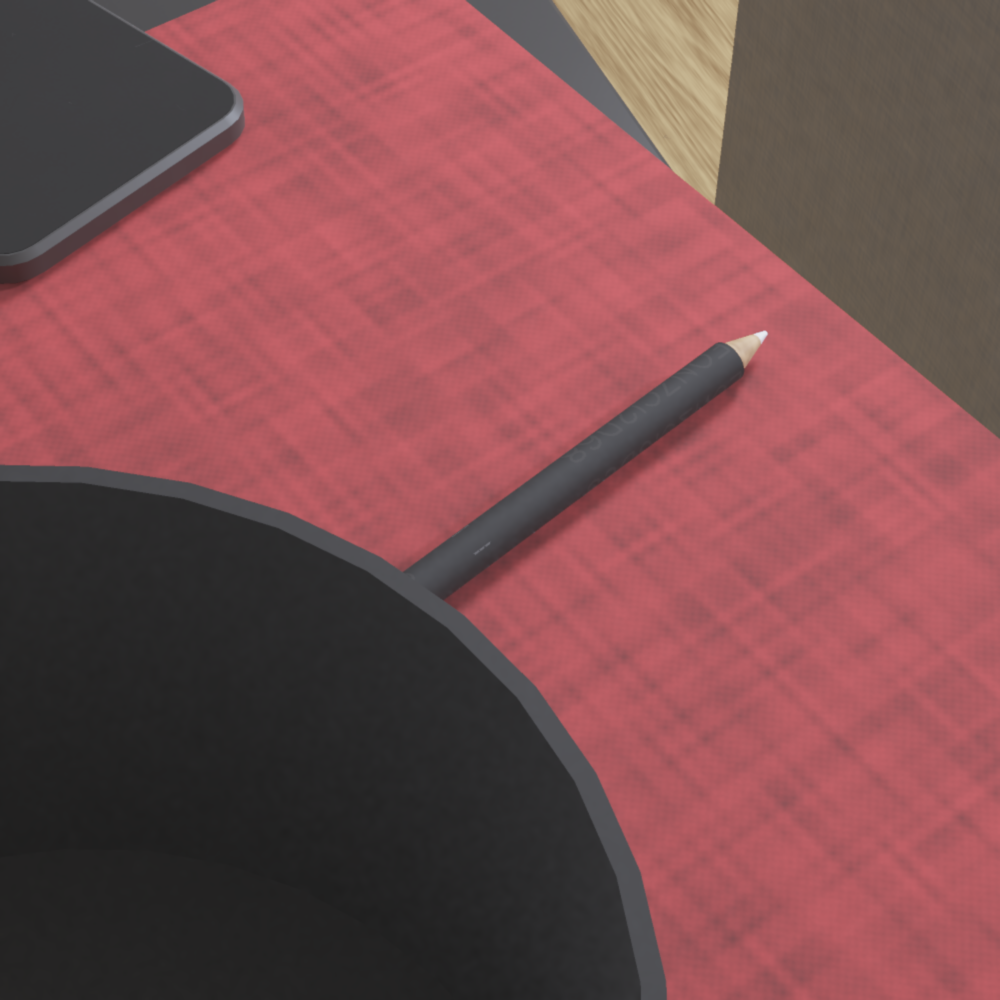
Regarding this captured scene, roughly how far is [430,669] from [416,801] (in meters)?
0.034

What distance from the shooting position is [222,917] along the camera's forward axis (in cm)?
36.3

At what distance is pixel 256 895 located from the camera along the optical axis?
1.199ft

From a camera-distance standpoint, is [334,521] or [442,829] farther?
[334,521]

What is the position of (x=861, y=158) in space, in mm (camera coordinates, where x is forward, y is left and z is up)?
(1161, -190, 179)

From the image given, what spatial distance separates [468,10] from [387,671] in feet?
0.860

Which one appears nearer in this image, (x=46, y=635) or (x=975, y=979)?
(x=46, y=635)

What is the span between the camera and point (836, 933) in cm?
36.7

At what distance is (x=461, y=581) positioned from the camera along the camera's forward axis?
1.339 feet

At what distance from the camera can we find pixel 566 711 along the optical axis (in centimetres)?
39.6

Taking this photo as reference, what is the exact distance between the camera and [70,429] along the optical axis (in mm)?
438

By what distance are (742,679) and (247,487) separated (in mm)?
103

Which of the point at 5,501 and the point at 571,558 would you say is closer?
the point at 5,501

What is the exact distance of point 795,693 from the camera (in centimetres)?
39.9

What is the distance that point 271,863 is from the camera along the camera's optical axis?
36.4cm

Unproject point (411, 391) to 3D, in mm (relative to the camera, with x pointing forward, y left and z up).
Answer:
(446, 18, 22)

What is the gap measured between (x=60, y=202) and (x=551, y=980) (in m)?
0.229

